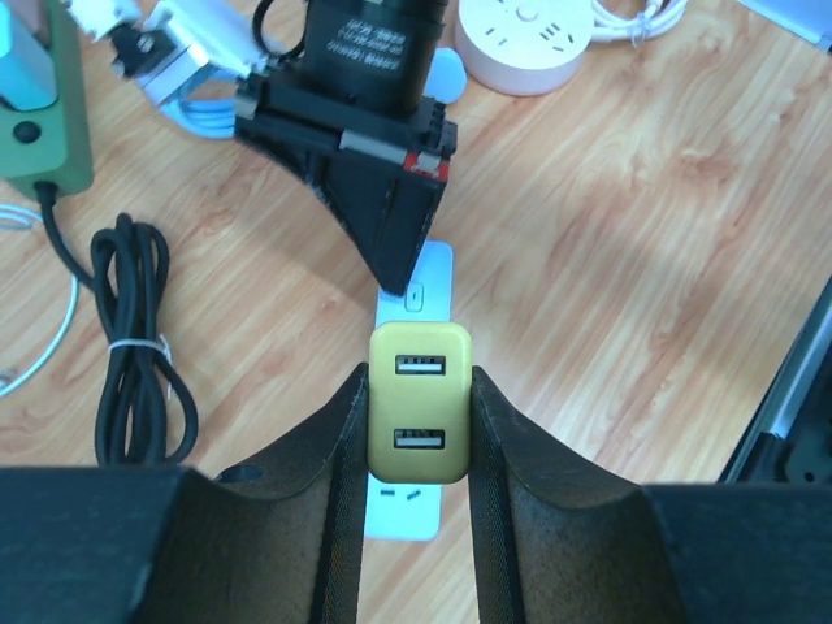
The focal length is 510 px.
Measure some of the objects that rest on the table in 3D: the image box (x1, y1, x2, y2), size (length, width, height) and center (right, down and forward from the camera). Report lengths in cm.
1. black coiled cable: [36, 183, 199, 465]; [20.3, 6.7, 4.5]; [-17.5, -0.3, 30.4] cm

